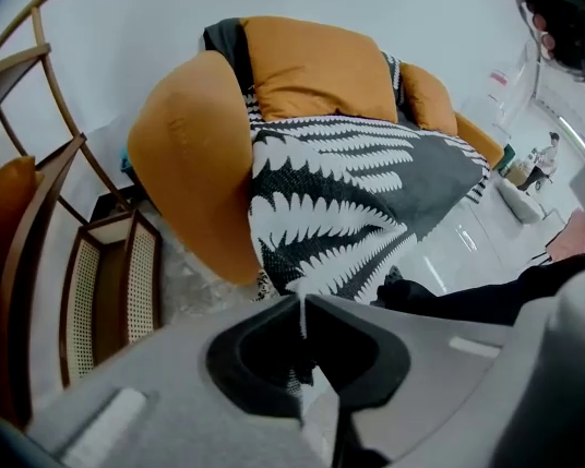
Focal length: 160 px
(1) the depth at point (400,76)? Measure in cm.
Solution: 49.9
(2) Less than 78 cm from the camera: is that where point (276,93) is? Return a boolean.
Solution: True
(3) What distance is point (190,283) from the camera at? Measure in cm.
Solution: 54.6
